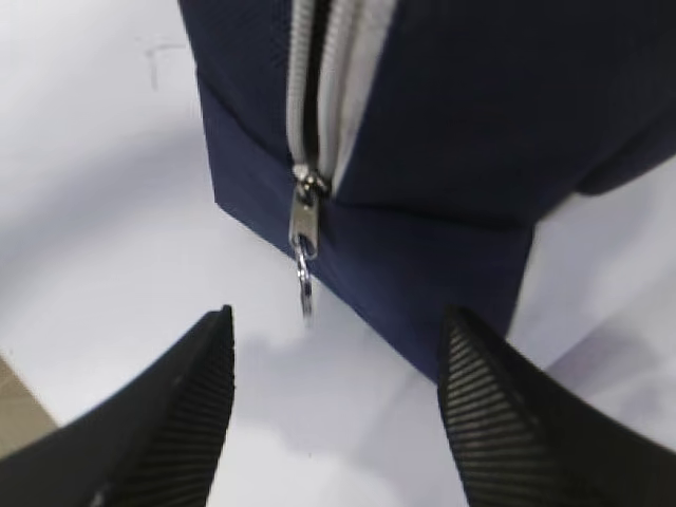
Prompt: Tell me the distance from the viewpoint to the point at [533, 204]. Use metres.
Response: 0.110 m

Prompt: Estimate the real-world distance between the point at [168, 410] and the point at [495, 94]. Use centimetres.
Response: 7.0 cm

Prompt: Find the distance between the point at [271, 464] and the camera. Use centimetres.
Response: 18.8 cm

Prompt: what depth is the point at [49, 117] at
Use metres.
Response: 0.265 m

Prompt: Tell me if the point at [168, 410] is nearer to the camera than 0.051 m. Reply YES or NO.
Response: NO

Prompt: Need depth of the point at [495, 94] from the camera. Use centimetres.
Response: 8.3 cm

